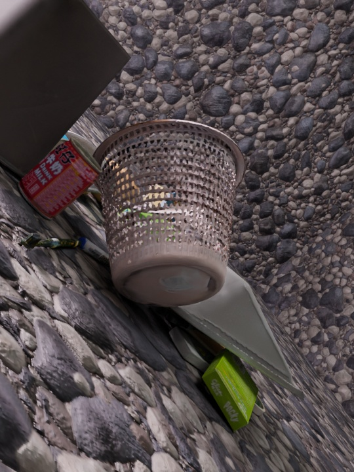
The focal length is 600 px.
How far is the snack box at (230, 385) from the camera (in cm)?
87.0
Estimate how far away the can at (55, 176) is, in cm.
77.9
